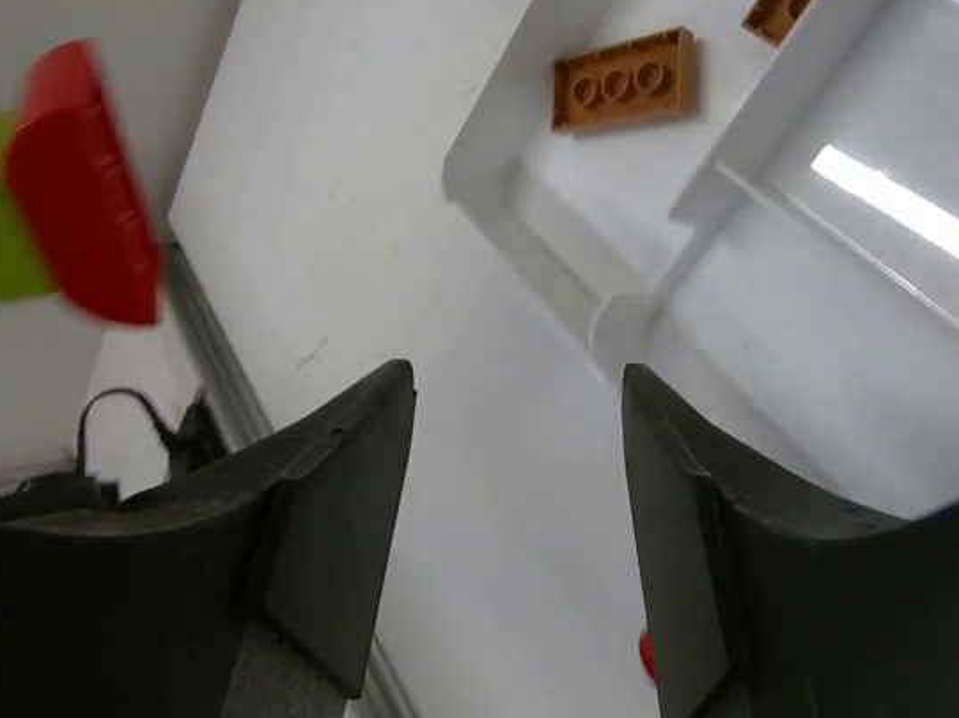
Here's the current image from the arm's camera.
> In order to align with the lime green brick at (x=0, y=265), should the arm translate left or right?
The side of the gripper that the lime green brick at (x=0, y=265) is on is the left.
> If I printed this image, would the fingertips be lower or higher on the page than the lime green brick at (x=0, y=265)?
In the image, the fingertips appear lower than the lime green brick at (x=0, y=265).
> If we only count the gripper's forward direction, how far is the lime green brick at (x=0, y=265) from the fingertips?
The remaining forward travel before the fingers are even with the lime green brick at (x=0, y=265) is 1.9 cm.
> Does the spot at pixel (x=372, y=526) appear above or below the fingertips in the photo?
The spot at pixel (x=372, y=526) appears below the fingertips in the photo.
